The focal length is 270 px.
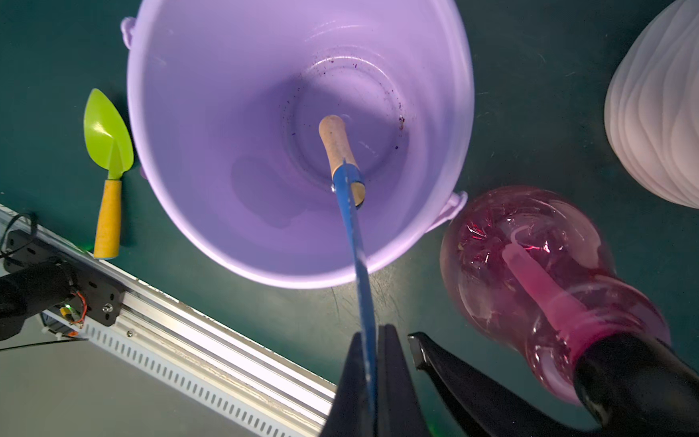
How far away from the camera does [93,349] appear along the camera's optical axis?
1.575ft

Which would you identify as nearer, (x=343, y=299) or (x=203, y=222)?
(x=203, y=222)

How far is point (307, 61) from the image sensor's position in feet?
0.967

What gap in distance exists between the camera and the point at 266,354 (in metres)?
0.422

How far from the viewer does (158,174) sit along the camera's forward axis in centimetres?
17.8

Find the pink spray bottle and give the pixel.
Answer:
(526, 269)

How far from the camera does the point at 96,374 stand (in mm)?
491

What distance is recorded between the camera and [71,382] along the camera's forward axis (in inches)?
19.91

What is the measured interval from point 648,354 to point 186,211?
265mm

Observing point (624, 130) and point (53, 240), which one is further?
point (53, 240)

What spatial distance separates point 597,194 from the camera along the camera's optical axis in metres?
0.293

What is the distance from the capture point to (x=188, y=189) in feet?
0.627

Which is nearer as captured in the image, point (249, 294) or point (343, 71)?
point (343, 71)

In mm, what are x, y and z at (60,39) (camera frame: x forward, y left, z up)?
(365, 398, 230)

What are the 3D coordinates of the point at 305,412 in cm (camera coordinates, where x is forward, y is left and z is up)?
(43.4, 6.6, -27.2)

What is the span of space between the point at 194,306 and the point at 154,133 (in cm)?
32.1

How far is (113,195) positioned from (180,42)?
0.321m

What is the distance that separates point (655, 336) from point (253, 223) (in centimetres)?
25.3
